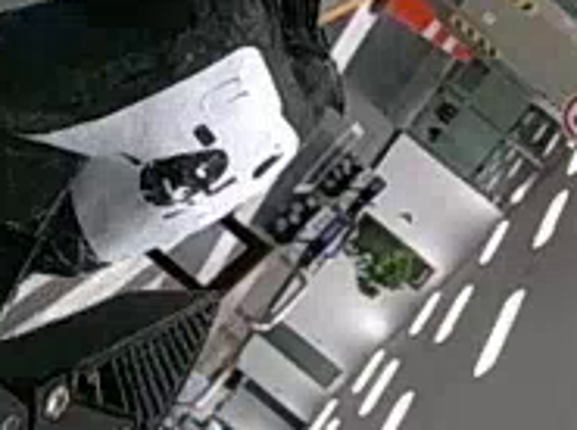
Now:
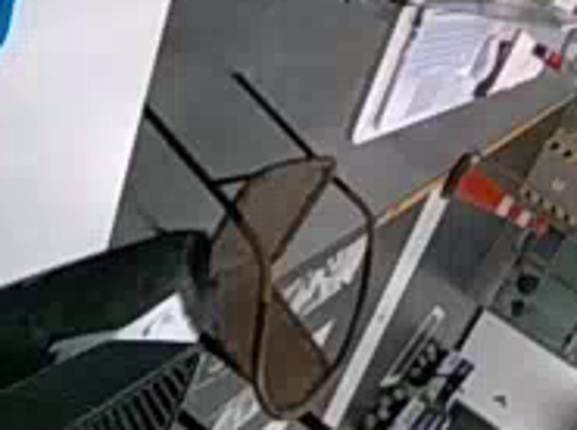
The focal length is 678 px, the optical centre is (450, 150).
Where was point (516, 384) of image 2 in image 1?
[424, 205]
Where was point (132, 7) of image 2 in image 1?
out of view
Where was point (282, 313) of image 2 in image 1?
hidden
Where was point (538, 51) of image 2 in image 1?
out of view
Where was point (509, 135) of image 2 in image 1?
out of view
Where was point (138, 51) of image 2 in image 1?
out of view
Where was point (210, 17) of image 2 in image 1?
out of view
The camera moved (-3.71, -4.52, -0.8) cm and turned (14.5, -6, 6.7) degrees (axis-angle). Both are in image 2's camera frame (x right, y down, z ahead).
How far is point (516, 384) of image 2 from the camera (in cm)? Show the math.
Match in image 1: (424, 205)
Lens distortion: small
Corrected for the turn = (424, 205) rotated by (-14.5, 6, -6.7) degrees = (513, 384)
Disparity in x = 513 − 516 = -3 px, too small to triangulate
Estimated depth ≈ 926.4 cm
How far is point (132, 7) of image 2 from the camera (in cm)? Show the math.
Match in image 1: out of view, so can't triangulate
Estimated depth ≈ 50.0 cm
